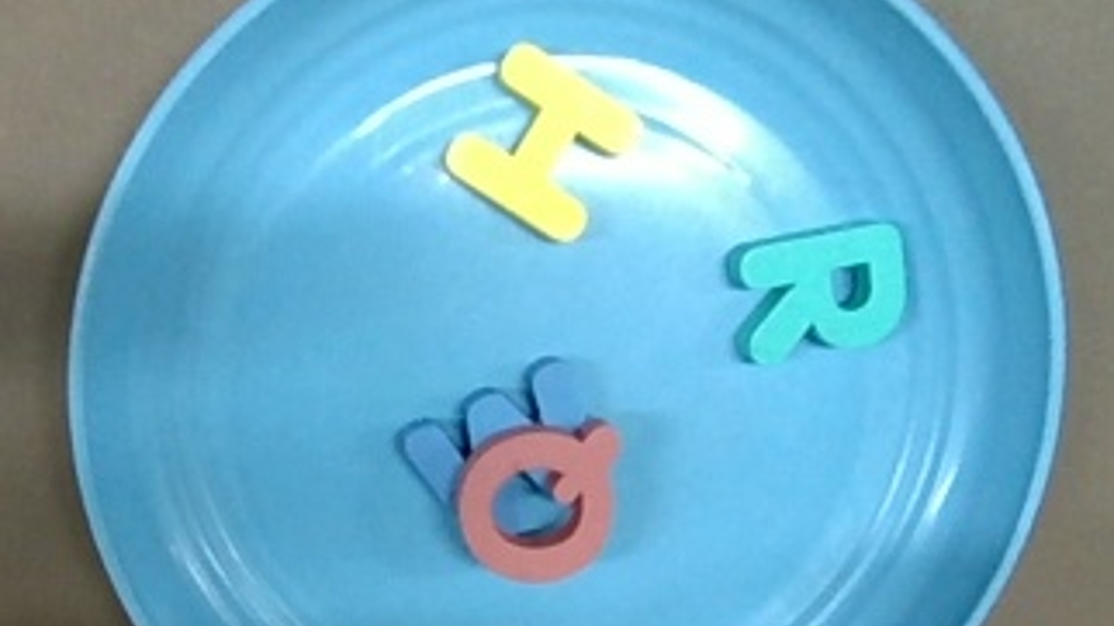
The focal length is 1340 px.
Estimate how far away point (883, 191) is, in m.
0.272
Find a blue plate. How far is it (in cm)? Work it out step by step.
Position in the image: (299, 292)
Endpoints: (70, 366), (1060, 366)
Span in pixels = 1060 - 70 = 990 px
Actual span ≈ 19.6 cm
Distance from the camera = focal length × actual span / span in pixels = 1340 × 19.6 / 990 = 26.5 cm
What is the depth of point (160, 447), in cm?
27.9
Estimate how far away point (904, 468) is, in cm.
28.6
